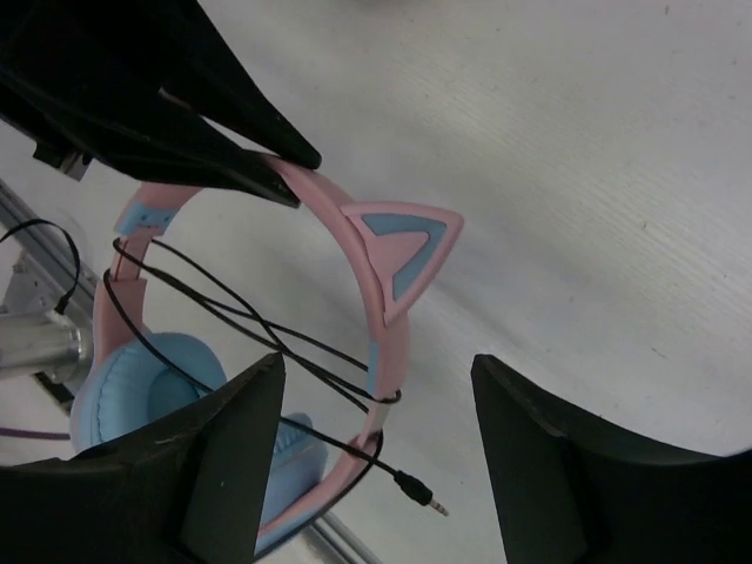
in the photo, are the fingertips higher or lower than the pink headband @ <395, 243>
Lower

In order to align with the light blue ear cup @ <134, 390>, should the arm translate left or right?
left

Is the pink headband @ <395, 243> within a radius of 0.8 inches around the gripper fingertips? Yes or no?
No

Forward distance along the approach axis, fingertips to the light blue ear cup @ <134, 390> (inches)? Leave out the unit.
1.1

